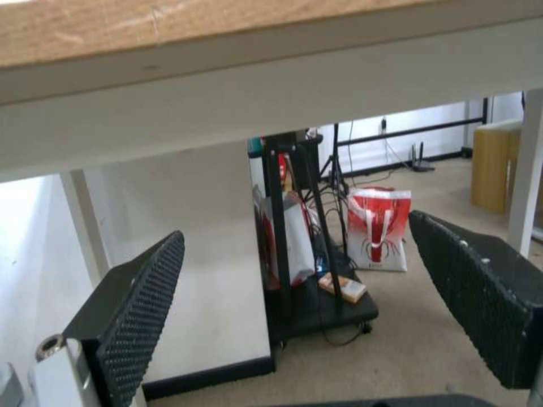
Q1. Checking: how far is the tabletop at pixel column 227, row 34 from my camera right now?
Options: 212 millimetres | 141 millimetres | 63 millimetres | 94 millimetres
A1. 141 millimetres

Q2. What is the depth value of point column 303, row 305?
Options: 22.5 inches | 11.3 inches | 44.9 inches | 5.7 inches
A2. 44.9 inches

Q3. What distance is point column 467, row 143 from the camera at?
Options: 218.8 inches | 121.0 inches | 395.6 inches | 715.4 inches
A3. 121.0 inches

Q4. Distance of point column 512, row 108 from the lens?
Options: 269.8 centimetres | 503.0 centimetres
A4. 269.8 centimetres

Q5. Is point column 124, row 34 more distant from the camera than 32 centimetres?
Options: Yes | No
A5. No

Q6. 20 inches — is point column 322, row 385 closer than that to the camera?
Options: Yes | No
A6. No

